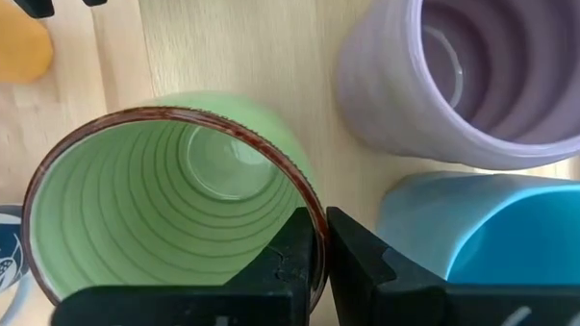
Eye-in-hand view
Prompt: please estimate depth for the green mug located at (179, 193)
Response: 5.8 in

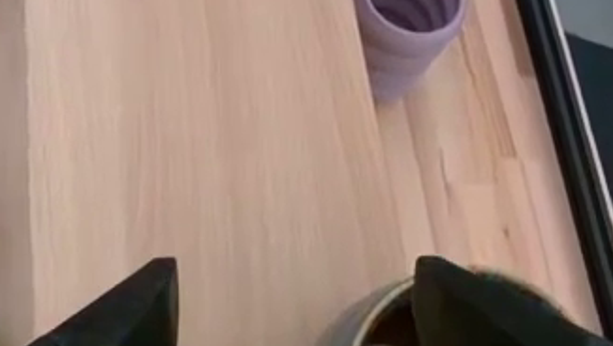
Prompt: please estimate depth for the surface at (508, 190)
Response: 21.2 in

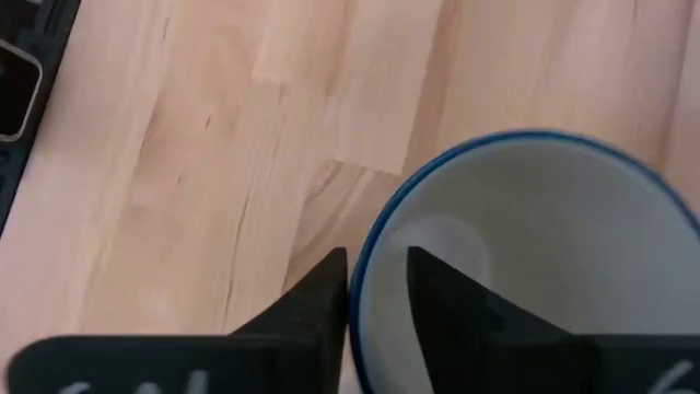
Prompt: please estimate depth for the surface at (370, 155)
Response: 7.5 in

